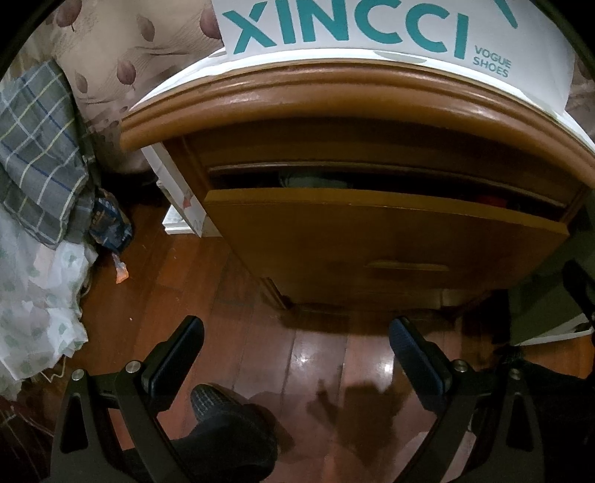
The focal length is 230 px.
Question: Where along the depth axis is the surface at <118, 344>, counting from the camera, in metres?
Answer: Close to 0.533 metres.

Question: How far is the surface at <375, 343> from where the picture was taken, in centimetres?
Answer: It's roughly 47.3 centimetres from the lens.

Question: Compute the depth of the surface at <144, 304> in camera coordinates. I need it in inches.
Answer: Approximately 23.5 inches.

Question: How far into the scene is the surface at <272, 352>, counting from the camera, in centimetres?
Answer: Maybe 49.7 centimetres.

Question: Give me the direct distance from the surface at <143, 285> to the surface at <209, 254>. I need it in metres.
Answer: I'd say 0.266 metres.

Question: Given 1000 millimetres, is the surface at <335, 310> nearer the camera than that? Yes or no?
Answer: Yes

